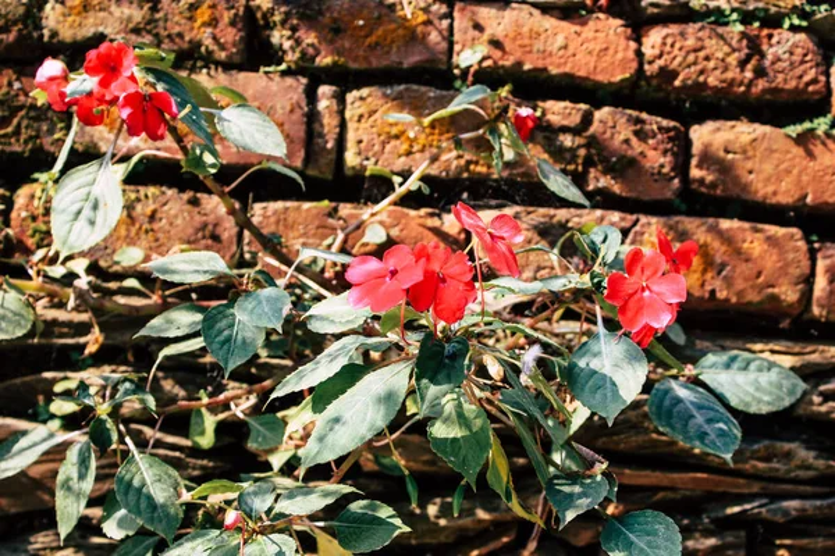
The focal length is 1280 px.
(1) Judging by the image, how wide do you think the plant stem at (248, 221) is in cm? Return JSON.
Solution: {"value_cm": 0.8}
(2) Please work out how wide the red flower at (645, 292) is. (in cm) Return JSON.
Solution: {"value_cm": 4.4}
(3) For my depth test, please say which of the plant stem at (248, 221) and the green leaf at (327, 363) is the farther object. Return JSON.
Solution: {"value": "plant stem"}
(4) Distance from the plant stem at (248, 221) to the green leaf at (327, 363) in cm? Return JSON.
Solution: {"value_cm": 15.9}
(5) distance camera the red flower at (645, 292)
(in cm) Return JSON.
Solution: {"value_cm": 69.7}
